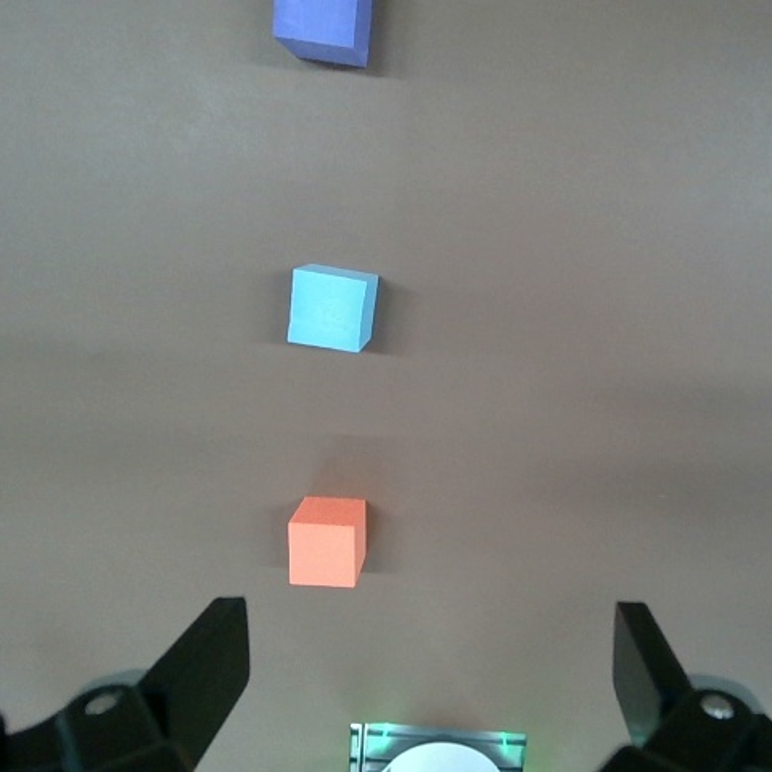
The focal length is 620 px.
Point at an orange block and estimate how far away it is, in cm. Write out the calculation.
Location: (325, 544)
Edge pixels: (328, 497), (328, 586)
Apparent span = 586 - 497 = 89 px
Real span ≈ 8.3 cm
Distance from the camera = focal length * real span / apparent span = 620 * 8.3 / 89 = 57.8 cm
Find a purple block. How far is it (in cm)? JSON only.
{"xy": [325, 28], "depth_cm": 44.7}
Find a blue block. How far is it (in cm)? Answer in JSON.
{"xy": [332, 307], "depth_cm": 50.3}
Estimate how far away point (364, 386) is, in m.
0.582
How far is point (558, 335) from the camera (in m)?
0.570
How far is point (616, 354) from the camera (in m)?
0.576
